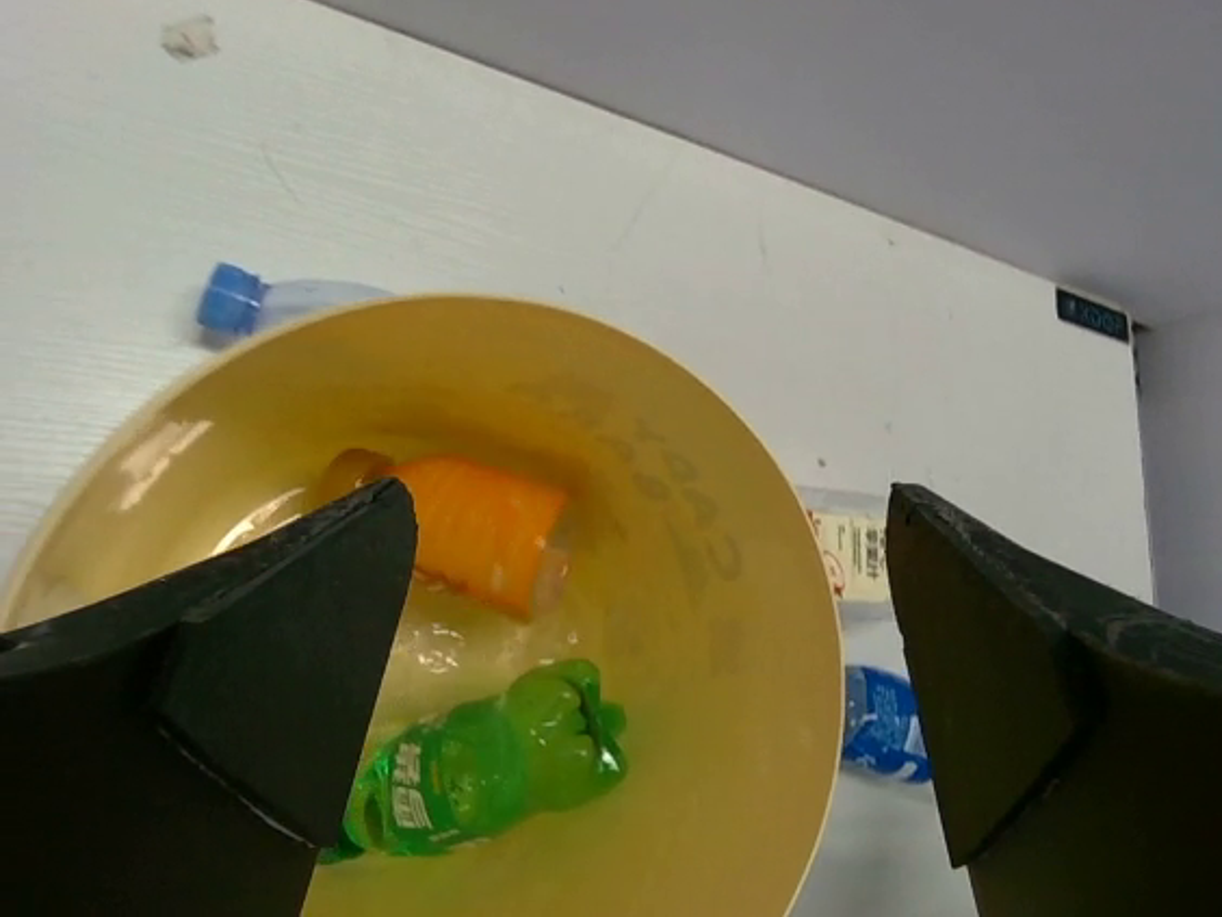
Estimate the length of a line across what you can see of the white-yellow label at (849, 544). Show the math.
Real size ≈ 5.0 cm
Endpoints: (847, 514), (853, 599)
Apparent size = √((853 − 847)² + (599 − 514)²) = 85 px
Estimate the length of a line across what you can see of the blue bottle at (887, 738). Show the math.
Real size ≈ 6.4 cm
Endpoints: (886, 776), (890, 672)
Apparent size = √((890 − 886)² + (776 − 672)²) = 104 px
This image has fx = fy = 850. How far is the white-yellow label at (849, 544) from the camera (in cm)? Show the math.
Distance = focal length × real size / apparent size = 850 × 5.0 / 85 = 50.0 cm
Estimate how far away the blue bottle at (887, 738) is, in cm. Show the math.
Distance = focal length × real size / apparent size = 850 × 6.4 / 104 = 52.3 cm
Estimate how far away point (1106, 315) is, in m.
0.831
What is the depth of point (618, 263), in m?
0.566
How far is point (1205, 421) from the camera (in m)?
0.828
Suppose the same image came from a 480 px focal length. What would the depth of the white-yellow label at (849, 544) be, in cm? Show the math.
Distance = focal length × real size / apparent size = 480 × 5.0 / 85 = 28.2 cm
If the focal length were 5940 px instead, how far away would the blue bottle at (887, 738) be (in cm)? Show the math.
Distance = focal length × real size / apparent size = 5940 × 6.4 / 104 = 365.5 cm
